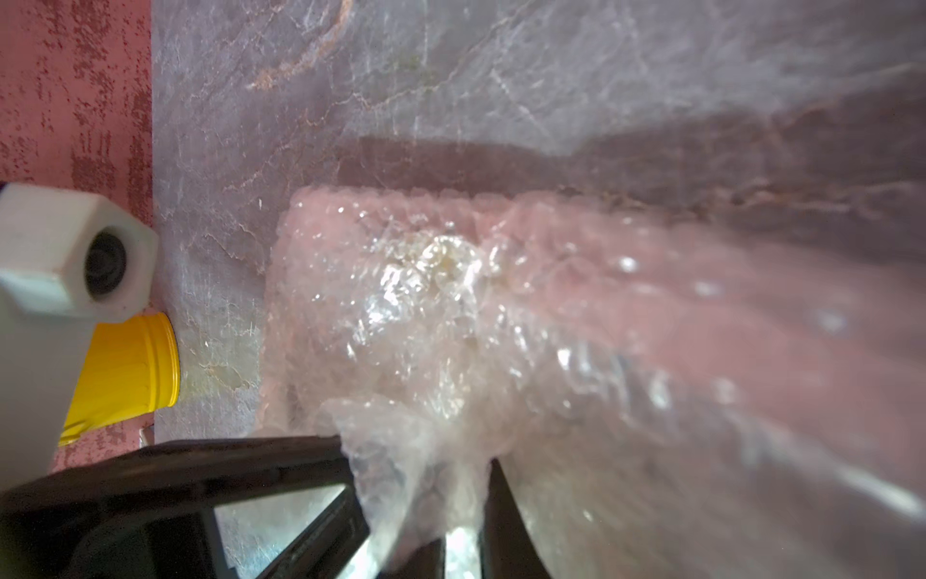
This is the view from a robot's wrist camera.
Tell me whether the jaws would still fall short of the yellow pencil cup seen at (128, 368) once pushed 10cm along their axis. yes
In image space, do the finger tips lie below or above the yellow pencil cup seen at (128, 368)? below
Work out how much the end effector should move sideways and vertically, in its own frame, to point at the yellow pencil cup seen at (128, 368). left by 296mm; down by 103mm
